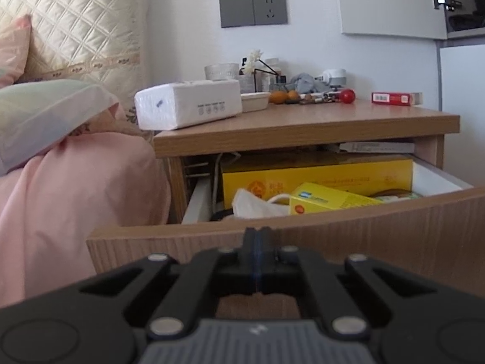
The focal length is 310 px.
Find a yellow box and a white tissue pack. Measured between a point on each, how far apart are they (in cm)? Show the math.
Yellow box: at (273, 173), depth ≈ 37.9 cm
White tissue pack: at (175, 105), depth ≈ 36.8 cm
Gap in the image plane ≈ 14.6 cm
Depth gap = 37.9 − 36.8 = 1.1 cm
Total distance = √(gap in the image plane² + depth gap²) = √(14.6² + 1.1²) = 14.6 cm
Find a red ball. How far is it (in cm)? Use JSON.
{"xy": [348, 95], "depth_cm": 57.7}
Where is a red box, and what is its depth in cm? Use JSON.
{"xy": [380, 98], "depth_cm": 52.8}
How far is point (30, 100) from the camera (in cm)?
34.1
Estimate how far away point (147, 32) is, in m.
0.712
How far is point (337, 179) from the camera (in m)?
0.395
